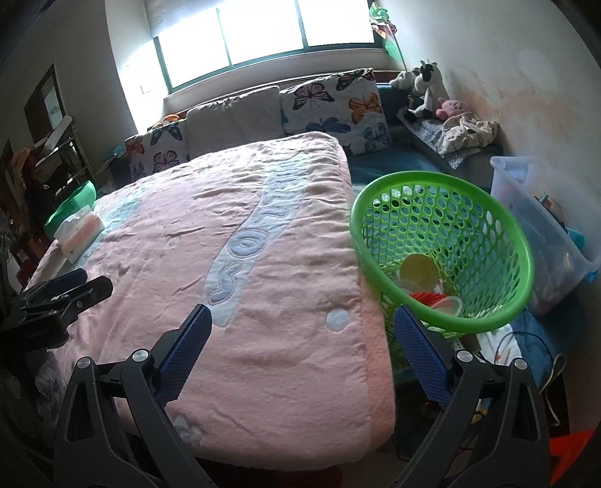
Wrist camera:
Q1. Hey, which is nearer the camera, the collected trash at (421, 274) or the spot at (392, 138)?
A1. the collected trash at (421, 274)

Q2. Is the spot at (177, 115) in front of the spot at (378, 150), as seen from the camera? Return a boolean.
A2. false

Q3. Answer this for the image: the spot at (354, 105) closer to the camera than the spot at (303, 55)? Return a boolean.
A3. true

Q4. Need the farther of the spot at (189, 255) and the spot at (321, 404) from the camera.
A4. the spot at (189, 255)

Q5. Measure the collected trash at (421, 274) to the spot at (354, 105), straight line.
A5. 105.5 centimeters

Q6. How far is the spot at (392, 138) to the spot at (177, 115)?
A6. 150.6 centimeters

